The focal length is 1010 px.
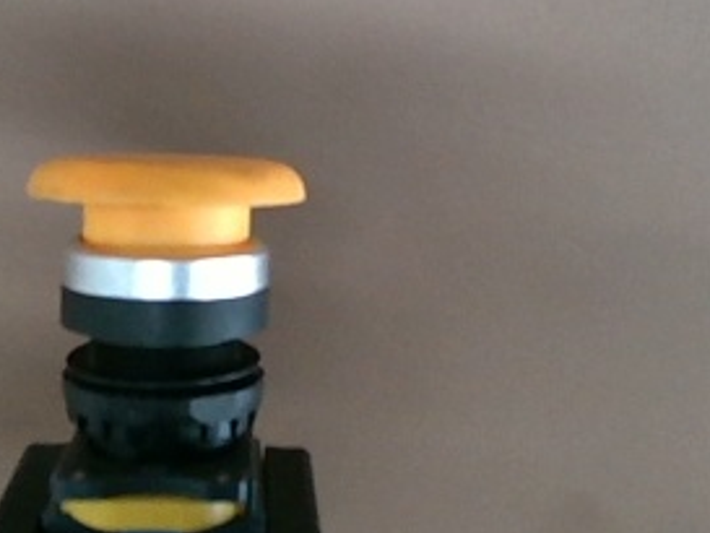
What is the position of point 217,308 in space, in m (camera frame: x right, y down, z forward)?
(-0.018, 0.005, 0.132)

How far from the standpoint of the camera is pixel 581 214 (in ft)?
0.87

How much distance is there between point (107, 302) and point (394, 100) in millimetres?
134

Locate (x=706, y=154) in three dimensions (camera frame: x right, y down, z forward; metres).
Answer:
(0.088, -0.029, 0.265)

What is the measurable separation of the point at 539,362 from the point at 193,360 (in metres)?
0.16

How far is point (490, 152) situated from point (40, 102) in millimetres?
112

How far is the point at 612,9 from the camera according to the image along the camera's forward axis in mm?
248

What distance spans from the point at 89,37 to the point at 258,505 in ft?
0.46

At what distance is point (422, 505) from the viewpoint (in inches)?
11.41

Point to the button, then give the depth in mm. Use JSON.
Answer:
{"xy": [165, 297], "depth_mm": 129}

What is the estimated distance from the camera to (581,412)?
0.29 meters

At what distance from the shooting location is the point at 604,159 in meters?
0.26

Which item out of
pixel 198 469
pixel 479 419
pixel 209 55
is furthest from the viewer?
pixel 479 419

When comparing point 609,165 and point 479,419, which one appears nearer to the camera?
point 609,165

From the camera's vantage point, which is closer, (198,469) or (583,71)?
(198,469)

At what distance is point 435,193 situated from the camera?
0.26 m

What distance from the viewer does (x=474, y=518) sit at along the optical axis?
293 mm

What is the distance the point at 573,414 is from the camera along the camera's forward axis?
28.6 centimetres
